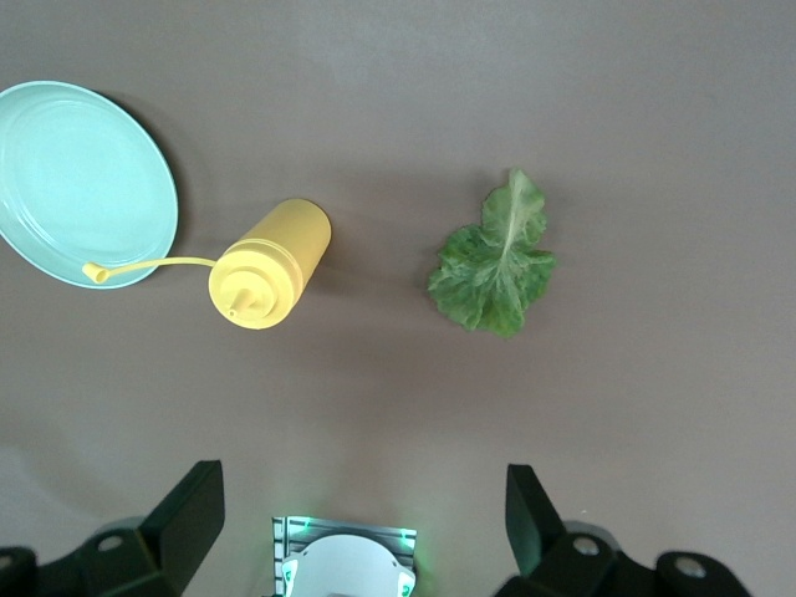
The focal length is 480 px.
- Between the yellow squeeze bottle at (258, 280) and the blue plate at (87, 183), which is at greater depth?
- The blue plate is farther.
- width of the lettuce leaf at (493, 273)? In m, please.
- About 0.106 m across.
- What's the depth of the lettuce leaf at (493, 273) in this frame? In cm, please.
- Estimated at 48.0 cm.
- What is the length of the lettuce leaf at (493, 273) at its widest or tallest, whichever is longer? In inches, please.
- I make the lettuce leaf at (493, 273) about 6.1 in.
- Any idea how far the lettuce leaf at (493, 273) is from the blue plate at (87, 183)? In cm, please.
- Approximately 41.4 cm.
